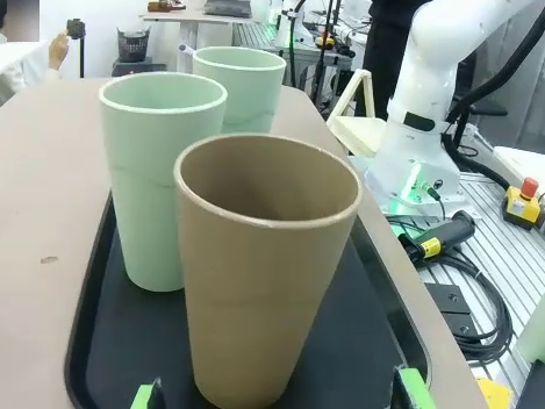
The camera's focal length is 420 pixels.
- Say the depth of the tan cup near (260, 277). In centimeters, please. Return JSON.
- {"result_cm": 17.4}
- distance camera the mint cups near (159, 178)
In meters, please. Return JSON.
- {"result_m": 0.258}
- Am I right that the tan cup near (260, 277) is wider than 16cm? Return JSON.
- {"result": false}
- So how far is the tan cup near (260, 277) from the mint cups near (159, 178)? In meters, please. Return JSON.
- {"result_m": 0.124}
